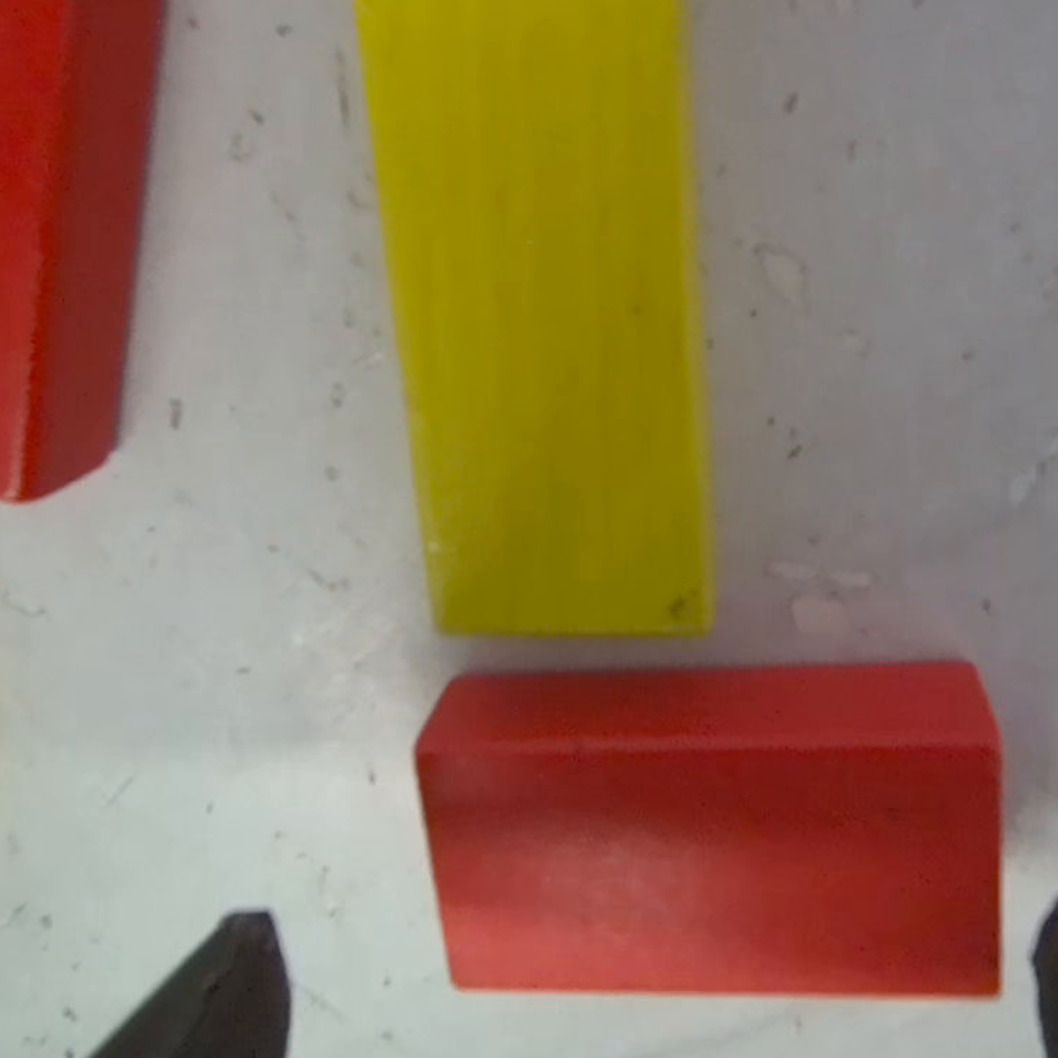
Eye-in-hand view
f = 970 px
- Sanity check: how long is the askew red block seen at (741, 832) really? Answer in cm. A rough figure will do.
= 6
